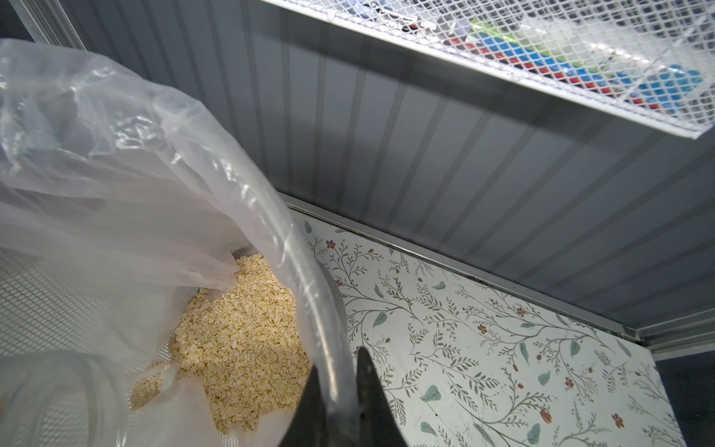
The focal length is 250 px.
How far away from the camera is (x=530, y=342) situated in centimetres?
43.3

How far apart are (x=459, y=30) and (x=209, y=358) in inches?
15.24

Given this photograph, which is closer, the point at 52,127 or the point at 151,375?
the point at 52,127

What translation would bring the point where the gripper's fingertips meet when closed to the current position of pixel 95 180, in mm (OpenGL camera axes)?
(-128, 69, -32)

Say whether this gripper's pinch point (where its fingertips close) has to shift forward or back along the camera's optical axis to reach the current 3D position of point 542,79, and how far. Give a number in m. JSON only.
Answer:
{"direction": "forward", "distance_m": 0.073}

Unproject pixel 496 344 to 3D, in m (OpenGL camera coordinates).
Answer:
(0.254, -0.198, -0.424)

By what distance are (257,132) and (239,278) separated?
251 millimetres

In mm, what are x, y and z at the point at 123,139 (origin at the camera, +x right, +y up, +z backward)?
(-99, 33, -111)

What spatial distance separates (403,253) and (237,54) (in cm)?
41.9

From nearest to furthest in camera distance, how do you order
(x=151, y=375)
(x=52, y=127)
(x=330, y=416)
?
(x=330, y=416)
(x=52, y=127)
(x=151, y=375)

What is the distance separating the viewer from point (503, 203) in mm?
387

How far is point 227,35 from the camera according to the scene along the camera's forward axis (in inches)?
13.72

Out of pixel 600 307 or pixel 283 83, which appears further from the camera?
pixel 600 307

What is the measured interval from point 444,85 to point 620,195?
0.864ft

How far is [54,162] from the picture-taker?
0.382 feet

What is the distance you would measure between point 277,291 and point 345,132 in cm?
24.1

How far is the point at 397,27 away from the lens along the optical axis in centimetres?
17.9

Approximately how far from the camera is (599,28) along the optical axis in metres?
0.18

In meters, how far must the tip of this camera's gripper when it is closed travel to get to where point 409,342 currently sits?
0.35

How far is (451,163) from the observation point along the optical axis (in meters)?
0.37

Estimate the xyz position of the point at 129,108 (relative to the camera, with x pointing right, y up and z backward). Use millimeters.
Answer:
(-92, 44, -106)

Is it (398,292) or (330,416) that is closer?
(330,416)

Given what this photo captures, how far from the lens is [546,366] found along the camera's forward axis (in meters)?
0.41

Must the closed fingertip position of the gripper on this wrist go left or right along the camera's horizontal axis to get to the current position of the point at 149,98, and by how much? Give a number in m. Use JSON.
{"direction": "left", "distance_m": 0.082}

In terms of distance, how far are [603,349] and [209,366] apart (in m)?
0.64

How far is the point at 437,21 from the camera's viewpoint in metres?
0.19

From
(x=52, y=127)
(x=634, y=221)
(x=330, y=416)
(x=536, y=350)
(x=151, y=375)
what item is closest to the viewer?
(x=330, y=416)
